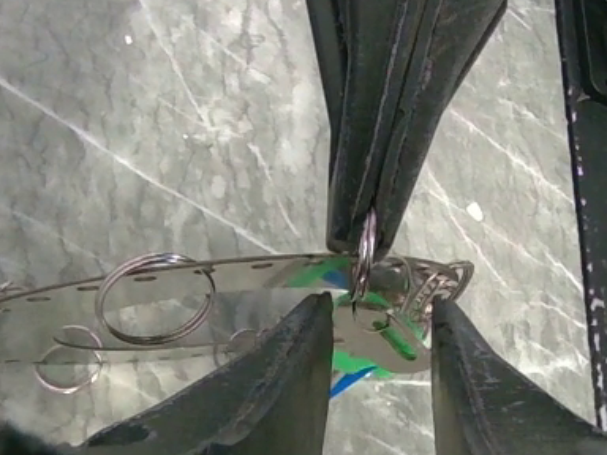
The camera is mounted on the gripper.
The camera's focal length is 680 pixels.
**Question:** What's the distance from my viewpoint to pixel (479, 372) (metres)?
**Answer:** About 0.096 m.

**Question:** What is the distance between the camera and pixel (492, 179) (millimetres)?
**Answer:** About 359 mm.

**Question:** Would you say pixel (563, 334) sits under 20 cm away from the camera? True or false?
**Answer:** False.

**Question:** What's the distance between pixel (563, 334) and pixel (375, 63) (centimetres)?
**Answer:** About 26.7 cm.

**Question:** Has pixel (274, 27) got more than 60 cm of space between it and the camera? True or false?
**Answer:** False.

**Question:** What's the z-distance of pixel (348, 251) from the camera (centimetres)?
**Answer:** About 13.8 cm.

